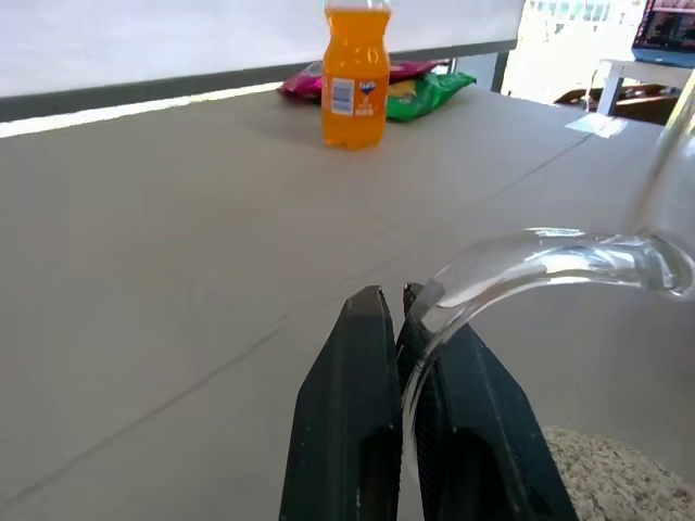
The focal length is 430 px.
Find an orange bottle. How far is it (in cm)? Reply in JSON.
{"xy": [355, 71], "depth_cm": 37.1}
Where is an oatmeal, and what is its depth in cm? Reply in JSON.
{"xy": [608, 478], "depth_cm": 14.1}
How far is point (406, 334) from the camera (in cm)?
7.9
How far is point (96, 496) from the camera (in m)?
0.135
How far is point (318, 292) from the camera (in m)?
0.229
